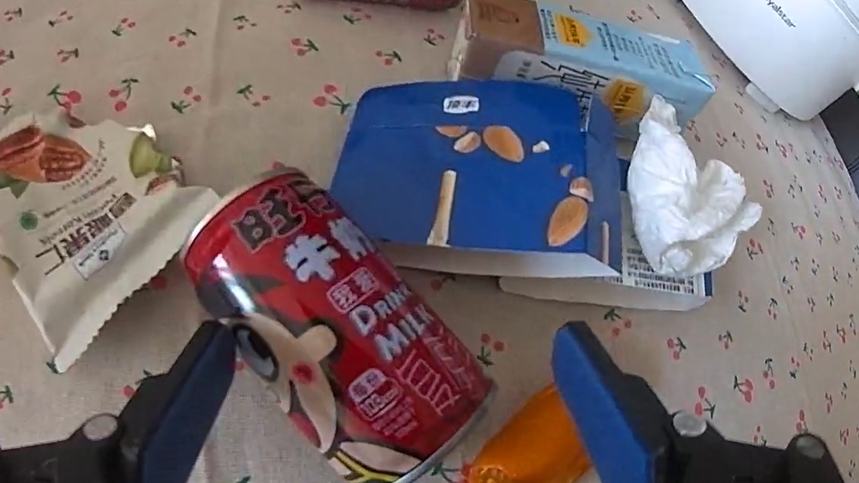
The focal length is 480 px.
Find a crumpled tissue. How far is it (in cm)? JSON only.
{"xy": [685, 199], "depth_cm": 14.3}
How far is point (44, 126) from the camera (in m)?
0.15
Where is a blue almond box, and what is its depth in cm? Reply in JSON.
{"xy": [477, 175], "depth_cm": 15.7}
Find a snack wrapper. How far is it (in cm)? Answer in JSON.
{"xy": [80, 213], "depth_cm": 14.1}
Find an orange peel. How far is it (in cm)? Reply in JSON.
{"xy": [526, 465], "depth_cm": 13.0}
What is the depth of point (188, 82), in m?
0.18
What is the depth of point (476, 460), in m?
0.14
